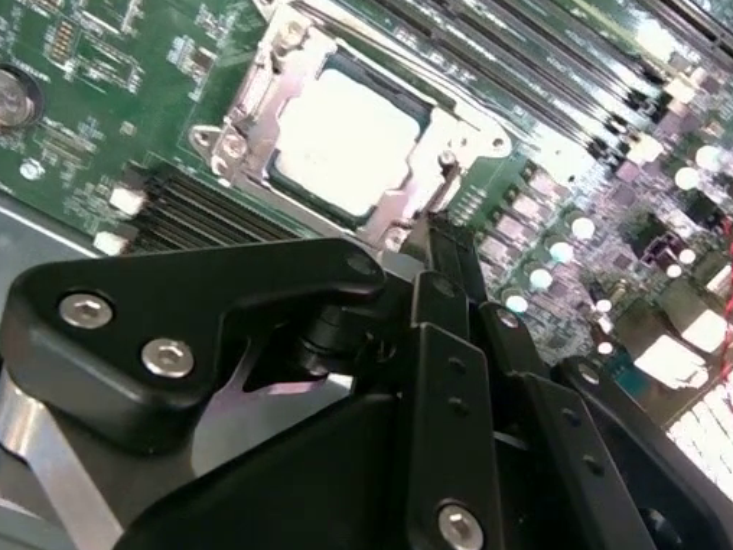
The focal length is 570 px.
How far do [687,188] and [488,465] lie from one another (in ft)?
0.570

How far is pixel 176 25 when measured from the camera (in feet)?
0.650

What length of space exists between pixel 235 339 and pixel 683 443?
0.192 metres

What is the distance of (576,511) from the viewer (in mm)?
72

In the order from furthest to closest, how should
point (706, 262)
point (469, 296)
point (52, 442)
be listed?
point (706, 262), point (469, 296), point (52, 442)

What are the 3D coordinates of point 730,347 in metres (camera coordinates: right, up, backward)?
(0.139, -0.028, -0.209)

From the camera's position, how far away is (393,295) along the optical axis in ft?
0.389

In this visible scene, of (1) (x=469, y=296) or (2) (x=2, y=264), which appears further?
(2) (x=2, y=264)

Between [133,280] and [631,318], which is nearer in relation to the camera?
[133,280]

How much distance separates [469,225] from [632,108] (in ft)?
0.234

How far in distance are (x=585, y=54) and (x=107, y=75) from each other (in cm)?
16.7

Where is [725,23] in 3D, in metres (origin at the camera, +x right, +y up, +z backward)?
(0.120, 0.084, -0.185)

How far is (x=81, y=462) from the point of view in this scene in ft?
0.224

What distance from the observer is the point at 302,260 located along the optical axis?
0.347ft

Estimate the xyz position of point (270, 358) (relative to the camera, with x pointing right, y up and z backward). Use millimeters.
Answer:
(-18, -16, -109)

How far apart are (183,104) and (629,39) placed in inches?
6.18

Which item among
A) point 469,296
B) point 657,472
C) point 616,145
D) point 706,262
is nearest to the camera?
point 657,472

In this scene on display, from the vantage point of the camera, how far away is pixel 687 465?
0.097 meters

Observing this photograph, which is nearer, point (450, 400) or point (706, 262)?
point (450, 400)

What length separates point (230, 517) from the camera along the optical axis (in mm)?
61

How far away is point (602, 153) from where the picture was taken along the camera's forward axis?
0.196 metres

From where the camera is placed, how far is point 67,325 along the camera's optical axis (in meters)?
0.070

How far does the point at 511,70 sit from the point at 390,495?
6.54 inches
